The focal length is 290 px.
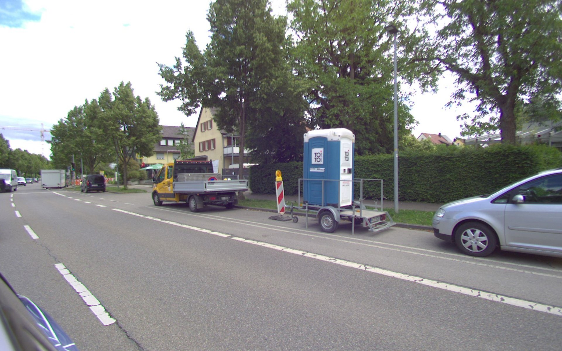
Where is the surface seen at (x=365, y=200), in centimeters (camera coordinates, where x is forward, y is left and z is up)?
(727, -220, -62)

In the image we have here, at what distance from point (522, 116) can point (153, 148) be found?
2825cm

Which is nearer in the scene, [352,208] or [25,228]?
[352,208]

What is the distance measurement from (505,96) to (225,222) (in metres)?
13.7

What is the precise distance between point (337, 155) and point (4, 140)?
342 feet

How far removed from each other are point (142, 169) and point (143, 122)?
21.5 m

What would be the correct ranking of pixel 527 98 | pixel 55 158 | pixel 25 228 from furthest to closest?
pixel 55 158
pixel 527 98
pixel 25 228

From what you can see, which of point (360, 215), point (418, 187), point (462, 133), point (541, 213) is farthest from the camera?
point (462, 133)

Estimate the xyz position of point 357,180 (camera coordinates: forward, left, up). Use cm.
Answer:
(861, -239, -17)

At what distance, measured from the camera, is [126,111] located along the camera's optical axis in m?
27.7

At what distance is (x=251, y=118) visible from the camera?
18139mm

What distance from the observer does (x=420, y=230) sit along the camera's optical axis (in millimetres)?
7751

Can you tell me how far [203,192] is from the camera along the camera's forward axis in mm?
11229

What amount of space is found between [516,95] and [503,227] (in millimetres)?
11364

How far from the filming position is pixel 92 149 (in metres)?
38.6

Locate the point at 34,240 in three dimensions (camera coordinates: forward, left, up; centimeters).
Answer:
(719, 596, -158)

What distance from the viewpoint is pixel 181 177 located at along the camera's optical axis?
13.1m

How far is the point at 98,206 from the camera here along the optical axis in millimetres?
15766

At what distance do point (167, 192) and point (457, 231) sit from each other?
39.8ft

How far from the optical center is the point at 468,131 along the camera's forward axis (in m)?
27.7

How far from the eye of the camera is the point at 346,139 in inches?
319

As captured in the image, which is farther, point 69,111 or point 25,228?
point 69,111

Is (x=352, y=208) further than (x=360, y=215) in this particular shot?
Yes
